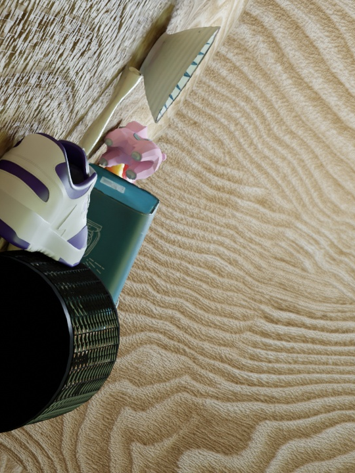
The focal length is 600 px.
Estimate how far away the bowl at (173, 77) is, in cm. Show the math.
Edges: (218, 26), (156, 122)
Actual size: about 18.2 cm
Apparent size = sqrt((218 - 156)^2 + (122 - 26)^2) = 114 px
Distance from the camera = focal length * actual size / apparent size = 600 * 18.2 / 114 = 95.8 cm
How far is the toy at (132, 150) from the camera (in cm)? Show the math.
Edges: (98, 162), (147, 128)
Actual size: about 11.1 cm
Apparent size = sqrt((147 - 98)^2 + (162 - 128)^2) = 60 px
Distance from the camera = focal length * actual size / apparent size = 600 * 11.1 / 60 = 111.0 cm
